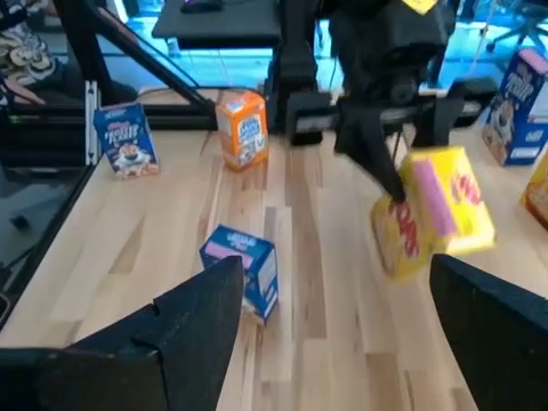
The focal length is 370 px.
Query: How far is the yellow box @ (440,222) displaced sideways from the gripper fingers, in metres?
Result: Right: 0.075 m
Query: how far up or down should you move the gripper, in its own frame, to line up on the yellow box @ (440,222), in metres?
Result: Down: 0.037 m
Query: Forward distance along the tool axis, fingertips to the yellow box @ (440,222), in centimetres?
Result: 12.2 cm
